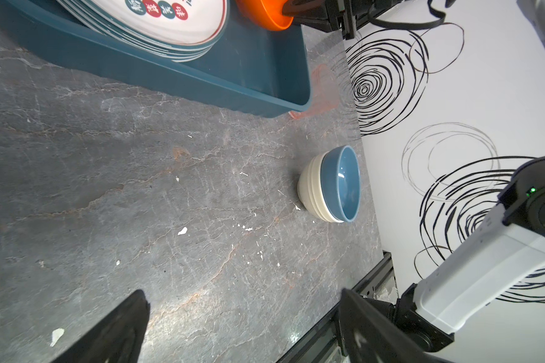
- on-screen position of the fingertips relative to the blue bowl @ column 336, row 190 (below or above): below
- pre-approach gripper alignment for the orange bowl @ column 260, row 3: right: 2.5 cm and up: 16.1 cm
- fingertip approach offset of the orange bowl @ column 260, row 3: 29.2 cm
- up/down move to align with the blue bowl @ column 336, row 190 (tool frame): down: 5.9 cm
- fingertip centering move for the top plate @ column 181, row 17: left: 6.7 cm and up: 13.5 cm
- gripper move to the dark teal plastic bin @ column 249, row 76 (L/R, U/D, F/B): right: 1.3 cm, up: 7.7 cm and forward: 31.2 cm
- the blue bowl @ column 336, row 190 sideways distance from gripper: right: 13.6 cm
